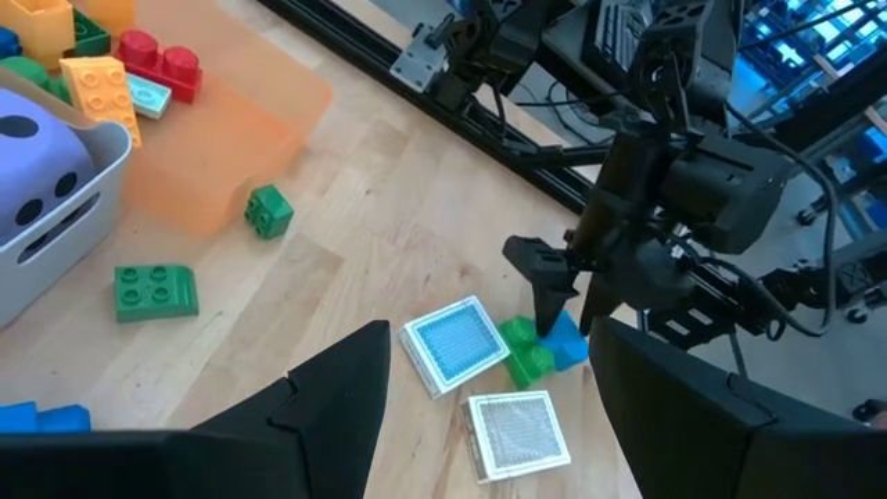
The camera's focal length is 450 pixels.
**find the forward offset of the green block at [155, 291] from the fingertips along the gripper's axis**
16.7 centimeters in the pointing direction.

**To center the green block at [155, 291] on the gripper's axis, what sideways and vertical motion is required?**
Move the gripper 20.0 centimeters left and 6.7 centimeters down.

